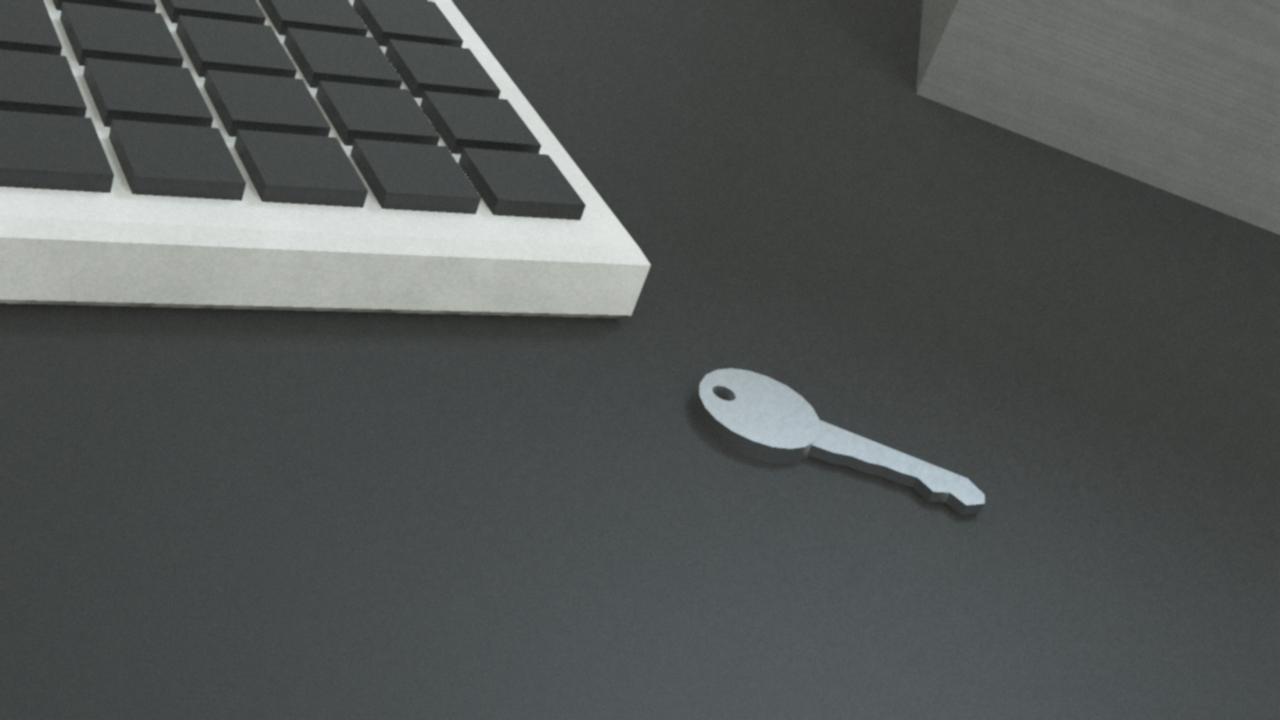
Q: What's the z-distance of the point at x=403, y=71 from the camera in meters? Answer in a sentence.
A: That's 0.305 m.
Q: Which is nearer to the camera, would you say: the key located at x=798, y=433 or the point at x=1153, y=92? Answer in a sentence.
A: I'd say the key located at x=798, y=433.
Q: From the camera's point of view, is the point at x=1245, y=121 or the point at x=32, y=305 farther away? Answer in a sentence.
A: The point at x=1245, y=121 lies farther out.
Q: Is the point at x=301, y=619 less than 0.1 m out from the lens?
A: No.
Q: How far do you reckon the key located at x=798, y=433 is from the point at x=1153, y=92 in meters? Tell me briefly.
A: Approximately 0.194 m.
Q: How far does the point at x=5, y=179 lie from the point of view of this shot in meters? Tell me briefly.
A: Looks like 0.235 m.
